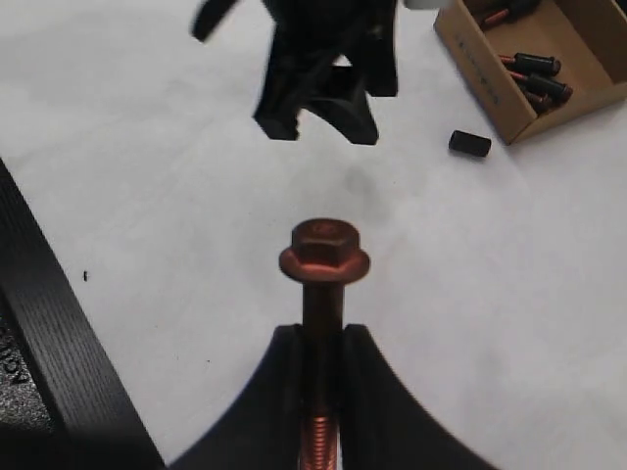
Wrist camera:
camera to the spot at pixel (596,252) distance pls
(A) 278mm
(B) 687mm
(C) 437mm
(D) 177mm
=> C
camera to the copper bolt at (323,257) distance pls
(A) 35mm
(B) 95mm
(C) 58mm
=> B
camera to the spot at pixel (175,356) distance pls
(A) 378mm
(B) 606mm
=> A
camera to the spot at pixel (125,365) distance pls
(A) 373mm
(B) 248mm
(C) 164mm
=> A
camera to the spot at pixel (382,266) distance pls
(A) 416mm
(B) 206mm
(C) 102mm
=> A
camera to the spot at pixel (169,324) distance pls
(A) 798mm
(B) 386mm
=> B
